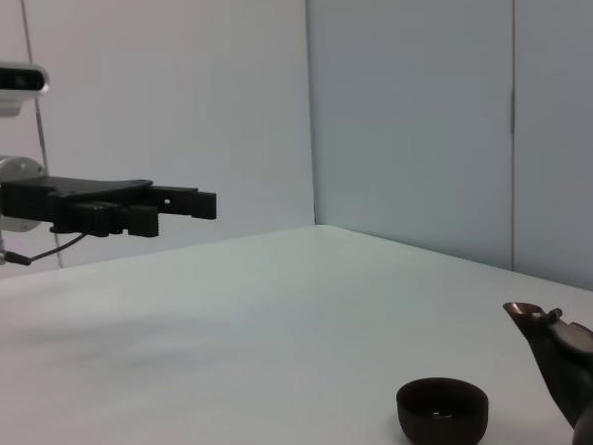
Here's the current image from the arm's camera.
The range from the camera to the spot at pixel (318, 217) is 100.7 cm.
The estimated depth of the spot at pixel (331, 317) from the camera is 57.2 cm.
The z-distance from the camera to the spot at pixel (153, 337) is 54.6 cm.
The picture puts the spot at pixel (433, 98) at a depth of 75.6 cm.
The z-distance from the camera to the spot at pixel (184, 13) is 83.2 cm.
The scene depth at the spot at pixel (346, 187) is 93.3 cm.
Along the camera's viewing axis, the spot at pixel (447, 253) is 78.2 cm out.
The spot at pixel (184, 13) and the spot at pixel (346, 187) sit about 33.7 cm from each other.
